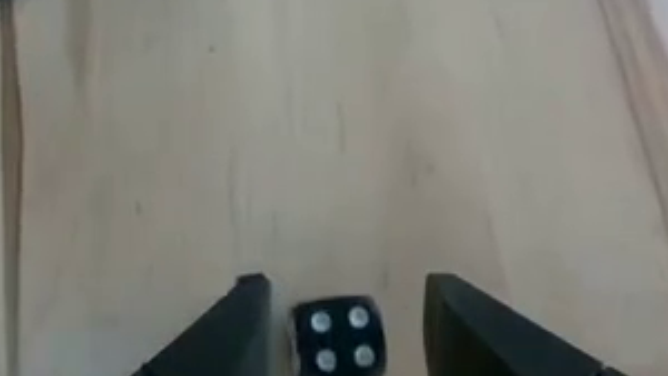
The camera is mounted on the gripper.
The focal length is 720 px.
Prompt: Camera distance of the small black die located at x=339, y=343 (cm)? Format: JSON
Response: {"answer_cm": 11.2}

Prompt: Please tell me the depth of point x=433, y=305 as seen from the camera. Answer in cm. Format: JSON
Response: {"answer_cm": 10.2}

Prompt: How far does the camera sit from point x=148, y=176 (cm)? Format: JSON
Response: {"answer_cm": 12.9}

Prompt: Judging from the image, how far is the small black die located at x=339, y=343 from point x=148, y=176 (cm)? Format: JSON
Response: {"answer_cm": 4.6}

